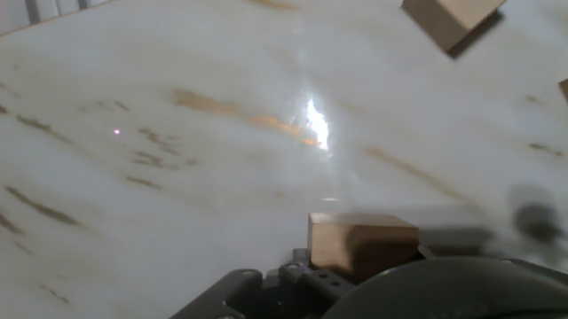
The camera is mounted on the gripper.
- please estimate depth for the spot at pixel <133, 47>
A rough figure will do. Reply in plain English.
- Roughly 318 mm.
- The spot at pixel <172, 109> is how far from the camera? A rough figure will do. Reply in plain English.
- It's 312 mm away.
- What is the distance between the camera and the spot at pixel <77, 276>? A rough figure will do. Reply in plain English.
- 314 mm from the camera.
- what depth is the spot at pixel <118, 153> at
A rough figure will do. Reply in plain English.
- I'd say 315 mm.
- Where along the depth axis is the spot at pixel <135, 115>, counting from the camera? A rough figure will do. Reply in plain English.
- Approximately 315 mm.
